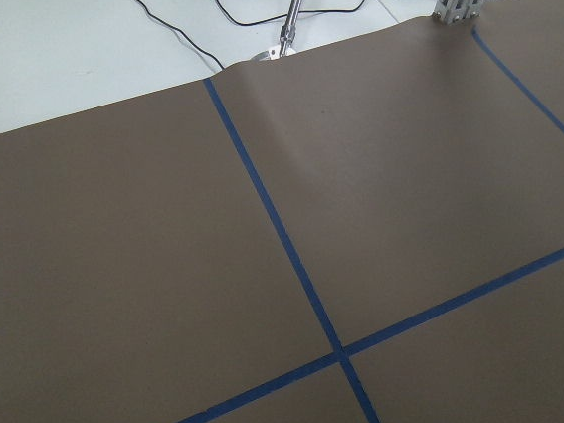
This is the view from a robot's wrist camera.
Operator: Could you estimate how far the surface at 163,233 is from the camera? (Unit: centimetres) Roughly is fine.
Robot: Approximately 50cm.
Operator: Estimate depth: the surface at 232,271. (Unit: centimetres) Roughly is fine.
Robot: Its depth is about 48cm.
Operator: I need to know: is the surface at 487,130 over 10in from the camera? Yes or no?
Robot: yes
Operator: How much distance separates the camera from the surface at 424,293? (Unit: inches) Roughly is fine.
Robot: About 18in.
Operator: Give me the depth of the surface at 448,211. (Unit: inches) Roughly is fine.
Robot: 21in.
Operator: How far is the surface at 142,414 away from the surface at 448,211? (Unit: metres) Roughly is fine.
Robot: About 0.38m apart.
